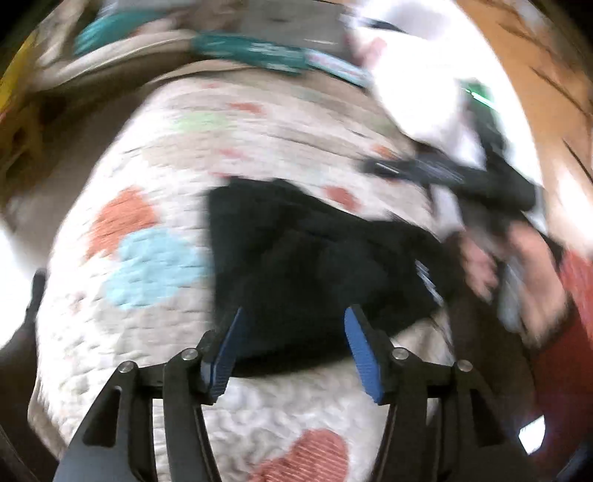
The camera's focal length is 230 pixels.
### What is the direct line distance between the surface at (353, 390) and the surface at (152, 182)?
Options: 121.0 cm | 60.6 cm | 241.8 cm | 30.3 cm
30.3 cm

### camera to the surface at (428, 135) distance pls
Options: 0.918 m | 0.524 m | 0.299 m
0.524 m

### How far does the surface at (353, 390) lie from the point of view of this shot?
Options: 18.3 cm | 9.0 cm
18.3 cm

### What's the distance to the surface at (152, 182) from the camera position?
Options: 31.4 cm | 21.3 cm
21.3 cm

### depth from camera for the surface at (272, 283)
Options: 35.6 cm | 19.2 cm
19.2 cm

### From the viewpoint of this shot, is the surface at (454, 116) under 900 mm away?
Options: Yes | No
Yes

